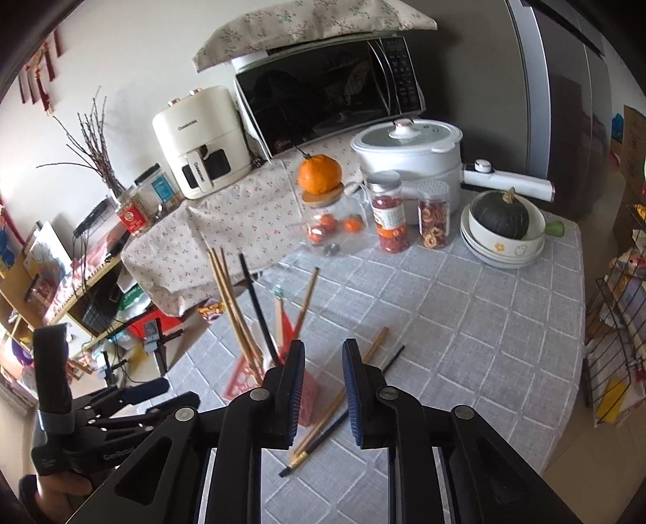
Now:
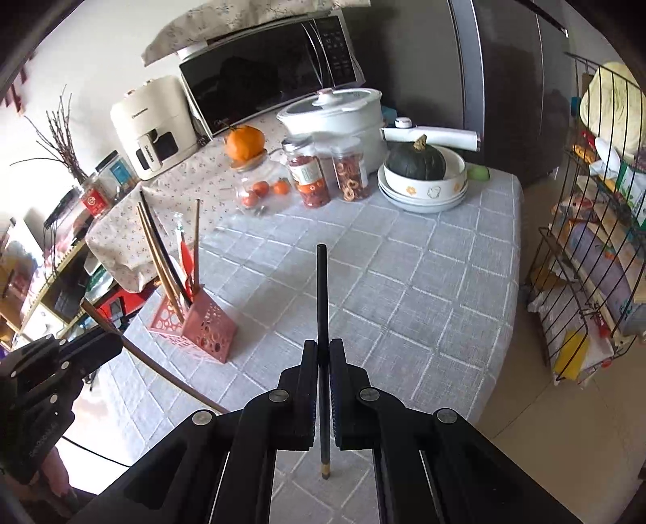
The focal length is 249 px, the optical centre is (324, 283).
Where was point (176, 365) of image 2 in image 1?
hidden
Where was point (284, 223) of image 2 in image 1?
[361, 268]
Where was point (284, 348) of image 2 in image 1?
hidden
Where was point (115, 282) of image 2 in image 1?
[152, 304]
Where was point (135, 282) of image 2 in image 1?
[175, 306]
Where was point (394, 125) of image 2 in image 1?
[473, 168]
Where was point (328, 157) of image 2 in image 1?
[411, 199]
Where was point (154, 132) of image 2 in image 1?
[204, 148]
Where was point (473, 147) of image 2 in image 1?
[548, 198]
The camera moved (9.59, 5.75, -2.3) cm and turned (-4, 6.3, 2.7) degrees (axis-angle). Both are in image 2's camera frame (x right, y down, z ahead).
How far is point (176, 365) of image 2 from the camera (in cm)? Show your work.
Same point in image 1: hidden, so can't triangulate
Depth ≈ 33.9 cm
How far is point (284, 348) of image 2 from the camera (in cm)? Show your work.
Same point in image 1: hidden, so can't triangulate
Depth ≈ 31.7 cm
